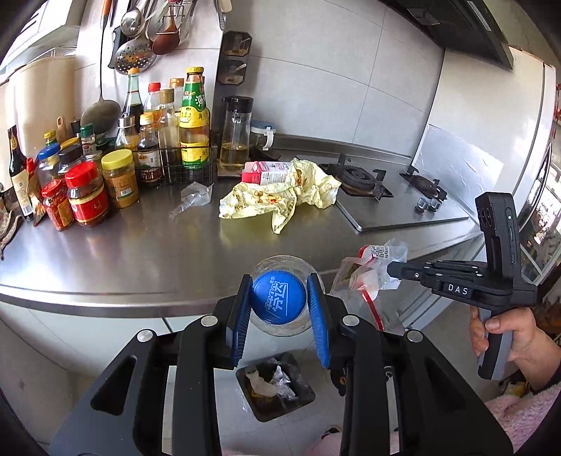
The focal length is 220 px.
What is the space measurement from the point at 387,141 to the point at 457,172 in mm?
397

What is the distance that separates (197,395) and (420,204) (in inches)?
27.59

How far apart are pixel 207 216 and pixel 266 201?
0.116 m

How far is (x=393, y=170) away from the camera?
85.1cm

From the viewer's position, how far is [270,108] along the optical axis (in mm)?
680

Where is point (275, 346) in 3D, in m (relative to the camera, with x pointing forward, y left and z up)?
(0.545, 0.015, -0.341)

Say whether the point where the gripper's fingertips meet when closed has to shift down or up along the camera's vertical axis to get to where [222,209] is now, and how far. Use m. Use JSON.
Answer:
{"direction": "up", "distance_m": 0.063}

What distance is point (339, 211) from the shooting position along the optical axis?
49.3 cm

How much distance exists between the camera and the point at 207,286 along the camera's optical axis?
0.909ft

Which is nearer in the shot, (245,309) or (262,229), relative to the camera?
(245,309)

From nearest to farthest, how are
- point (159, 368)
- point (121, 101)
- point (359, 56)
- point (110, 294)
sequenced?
point (159, 368) < point (110, 294) < point (121, 101) < point (359, 56)

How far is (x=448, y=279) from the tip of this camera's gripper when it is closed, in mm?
155

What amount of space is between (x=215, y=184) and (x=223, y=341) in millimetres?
463

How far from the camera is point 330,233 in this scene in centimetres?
42.1

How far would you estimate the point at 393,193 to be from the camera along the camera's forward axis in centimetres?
63.2

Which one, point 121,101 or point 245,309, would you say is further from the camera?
point 121,101

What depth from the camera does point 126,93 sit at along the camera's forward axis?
0.374 m

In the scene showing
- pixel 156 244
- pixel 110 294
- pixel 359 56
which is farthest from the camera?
pixel 359 56

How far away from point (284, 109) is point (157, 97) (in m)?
0.461

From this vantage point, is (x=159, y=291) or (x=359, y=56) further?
(x=359, y=56)

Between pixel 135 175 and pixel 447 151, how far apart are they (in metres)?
1.247

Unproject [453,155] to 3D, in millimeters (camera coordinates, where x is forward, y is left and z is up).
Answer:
(766, -851, 345)

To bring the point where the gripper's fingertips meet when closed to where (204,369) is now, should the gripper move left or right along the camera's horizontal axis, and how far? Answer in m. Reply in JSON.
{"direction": "left", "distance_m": 0.023}

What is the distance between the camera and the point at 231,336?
0.071 meters

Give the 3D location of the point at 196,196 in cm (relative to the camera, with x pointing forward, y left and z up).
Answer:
(37.8, 15.7, 5.5)

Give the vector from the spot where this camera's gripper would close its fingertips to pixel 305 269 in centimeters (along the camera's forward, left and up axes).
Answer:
(0.0, -1.6, 0.8)

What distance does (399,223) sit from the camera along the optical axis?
48.4cm
